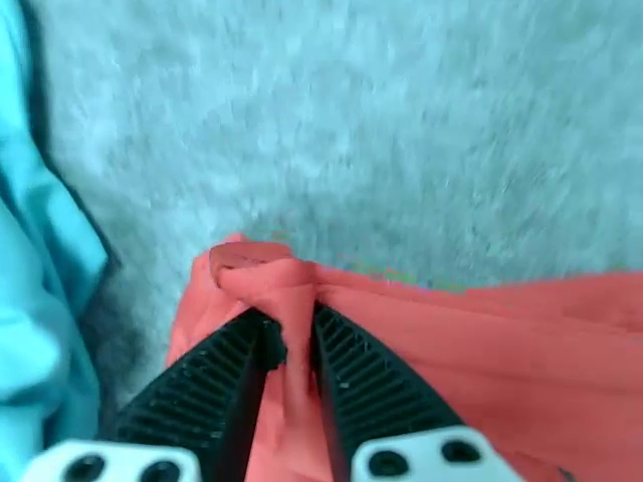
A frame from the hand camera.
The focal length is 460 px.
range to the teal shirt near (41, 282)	12 centimeters
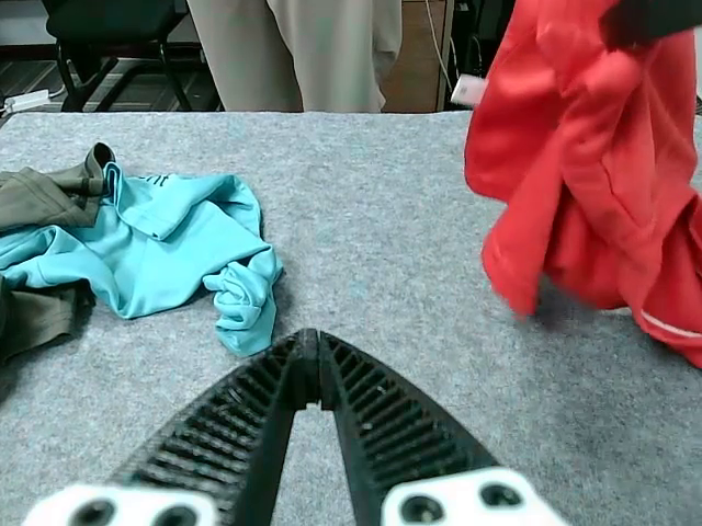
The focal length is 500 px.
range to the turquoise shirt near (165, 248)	43 centimeters
